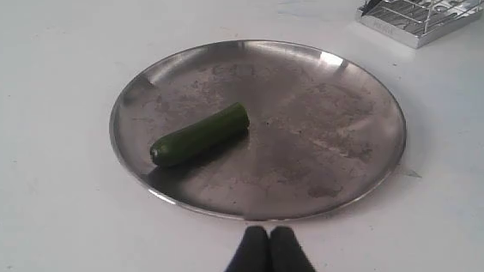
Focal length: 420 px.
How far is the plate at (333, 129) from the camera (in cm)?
36.3
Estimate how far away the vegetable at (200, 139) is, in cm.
35.0
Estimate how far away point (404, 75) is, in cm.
47.1
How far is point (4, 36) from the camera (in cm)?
51.0
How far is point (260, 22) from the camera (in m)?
0.567
